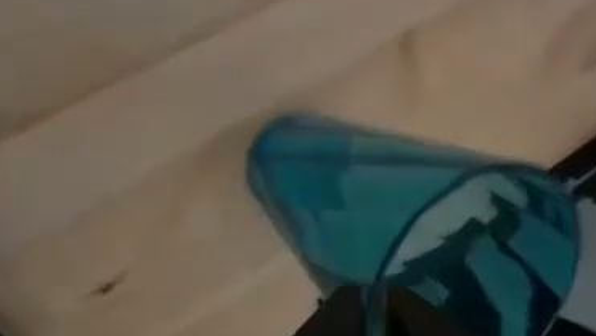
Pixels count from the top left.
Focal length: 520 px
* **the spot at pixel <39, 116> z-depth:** 0.25 metres
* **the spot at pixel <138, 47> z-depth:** 0.26 metres
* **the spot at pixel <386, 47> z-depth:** 0.31 metres
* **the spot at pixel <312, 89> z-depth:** 0.30 metres
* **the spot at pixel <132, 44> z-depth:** 0.26 metres
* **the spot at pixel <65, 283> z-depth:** 0.28 metres
